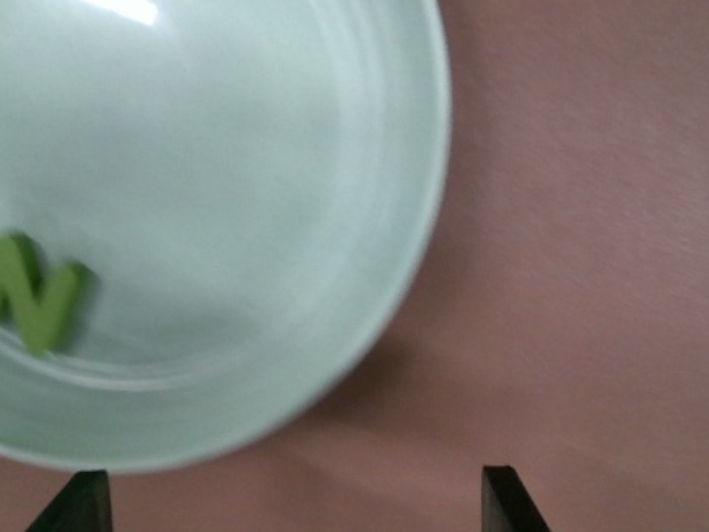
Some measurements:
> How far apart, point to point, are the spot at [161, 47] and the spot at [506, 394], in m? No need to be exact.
0.15 metres
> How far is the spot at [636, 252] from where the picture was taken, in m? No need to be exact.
0.19 metres
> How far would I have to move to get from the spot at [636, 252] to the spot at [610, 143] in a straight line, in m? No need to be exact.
0.03 metres
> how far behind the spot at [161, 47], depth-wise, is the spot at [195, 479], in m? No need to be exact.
0.03 metres
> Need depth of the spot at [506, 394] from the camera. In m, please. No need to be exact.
0.20 metres
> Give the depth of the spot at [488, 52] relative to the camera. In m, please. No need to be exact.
0.18 metres
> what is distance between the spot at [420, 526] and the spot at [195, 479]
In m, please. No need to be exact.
0.07 metres
